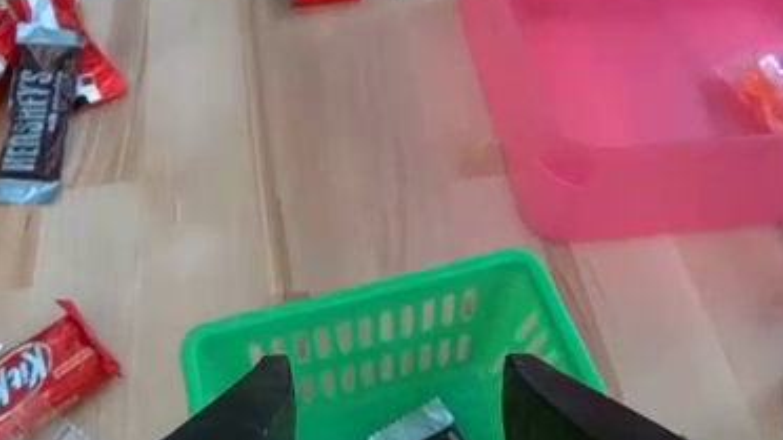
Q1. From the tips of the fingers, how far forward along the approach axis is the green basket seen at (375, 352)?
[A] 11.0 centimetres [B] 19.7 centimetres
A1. A

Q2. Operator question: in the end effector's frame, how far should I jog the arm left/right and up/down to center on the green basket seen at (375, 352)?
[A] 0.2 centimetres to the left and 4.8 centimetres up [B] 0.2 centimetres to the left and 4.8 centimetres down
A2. B

